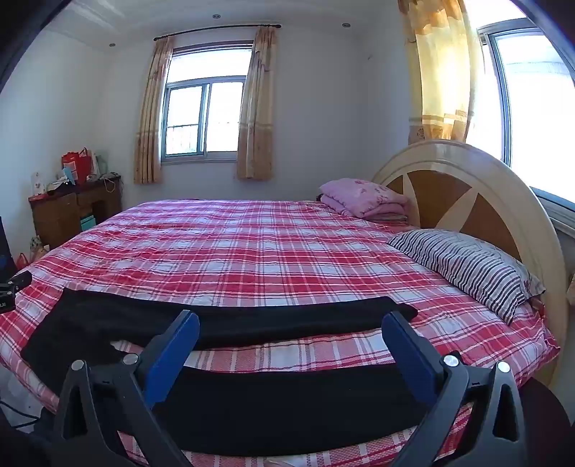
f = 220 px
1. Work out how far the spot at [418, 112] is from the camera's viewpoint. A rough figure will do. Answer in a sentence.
I'd say 1.05 meters.
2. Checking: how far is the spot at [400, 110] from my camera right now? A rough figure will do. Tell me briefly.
Maybe 1.30 meters.
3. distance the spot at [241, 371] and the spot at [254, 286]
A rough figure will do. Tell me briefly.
Just about 0.26 meters.
